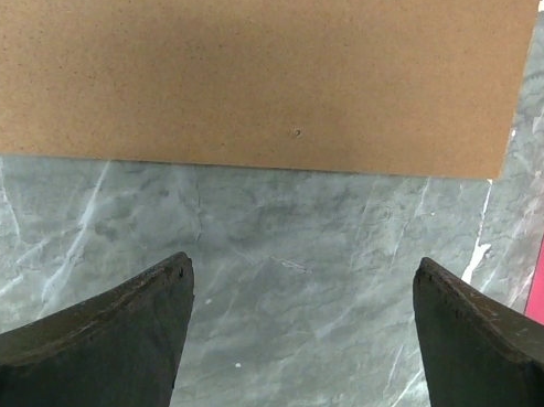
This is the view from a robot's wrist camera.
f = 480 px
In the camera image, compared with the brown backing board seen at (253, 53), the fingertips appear lower.
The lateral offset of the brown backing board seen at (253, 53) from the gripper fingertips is 1.9cm to the left.
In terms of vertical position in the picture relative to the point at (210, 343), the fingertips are further up.
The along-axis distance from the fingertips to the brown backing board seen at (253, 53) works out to 7.1cm.
